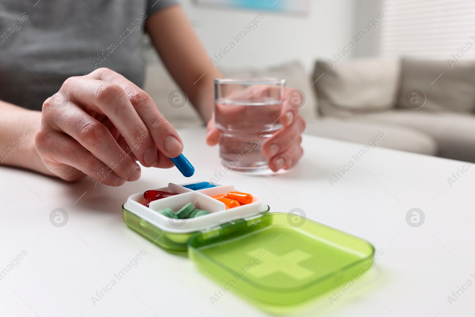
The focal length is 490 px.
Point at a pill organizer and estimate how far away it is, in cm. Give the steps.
Location: (251, 246)
Edge pixels: (122, 208), (361, 274)
Apparent span = sqrt((361 - 122)^2 + (274 - 208)^2) = 248 px
True span: about 12.6 cm
Distance = focal length * true span / apparent span = 490 * 12.6 / 248 = 24.9 cm
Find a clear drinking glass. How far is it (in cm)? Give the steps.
Location: (247, 119)
Edge pixels: (240, 170), (253, 78)
Apparent span = sqrt((253 - 240)^2 + (170 - 78)^2) = 93 px
True span: about 7.6 cm
Distance = focal length * true span / apparent span = 490 * 7.6 / 93 = 40.0 cm
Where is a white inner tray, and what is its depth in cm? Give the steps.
Location: (198, 203)
Edge pixels: (127, 209), (266, 207)
Apparent span = sqrt((266 - 127)^2 + (209 - 207)^2) = 139 px
True span: about 7.8 cm
Distance = focal length * true span / apparent span = 490 * 7.8 / 139 = 27.5 cm
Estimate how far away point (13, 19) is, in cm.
48.6
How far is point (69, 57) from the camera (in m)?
0.512
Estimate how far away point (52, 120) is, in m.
0.316
